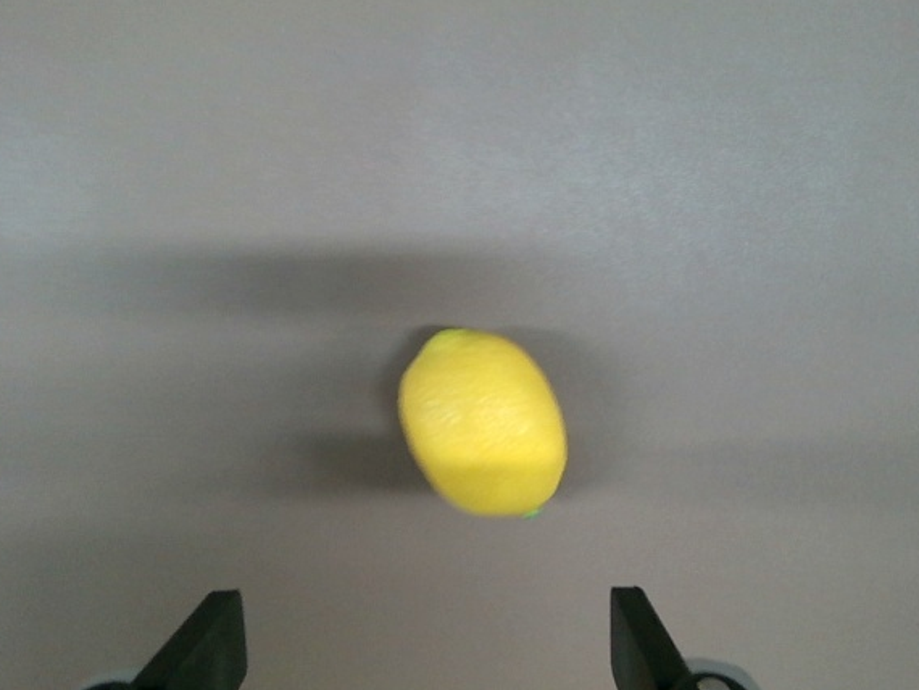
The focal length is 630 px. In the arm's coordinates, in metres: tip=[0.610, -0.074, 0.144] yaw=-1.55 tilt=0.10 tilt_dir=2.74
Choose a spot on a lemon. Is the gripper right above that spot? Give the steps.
Lemon: pixel (484, 421)
Going straight down, the gripper lands at: (449, 475)
Offset right in the image ≈ 0.014 m
Offset up in the image ≈ 0.024 m
Image right, in the arm's axes = (cos(yaw), sin(yaw)) = (cos(-1.55), sin(-1.55)) = (0.021, -1.000)
Image up, in the arm's axes = (-sin(yaw), cos(yaw)) = (1.000, 0.021)
Move = offset right * image right + offset up * image up = 0.014 * (0.021, -1.000) + 0.024 * (1.000, 0.021) = (0.024, -0.013) m
Target = tip + move = (0.610, -0.074) + (0.024, -0.013) = (0.634, -0.087) m
Distance to move = sqrt(0.024^2 + (-0.013)^2) = 0.027 m
Lined up (within 0.02 m)? 0.027 >= 0.02, so no
